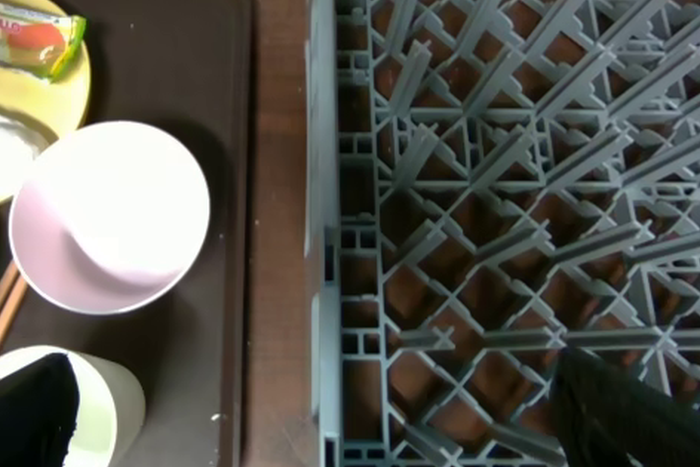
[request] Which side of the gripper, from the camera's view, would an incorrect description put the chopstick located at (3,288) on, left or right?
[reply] right
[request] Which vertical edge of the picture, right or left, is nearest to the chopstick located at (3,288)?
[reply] left
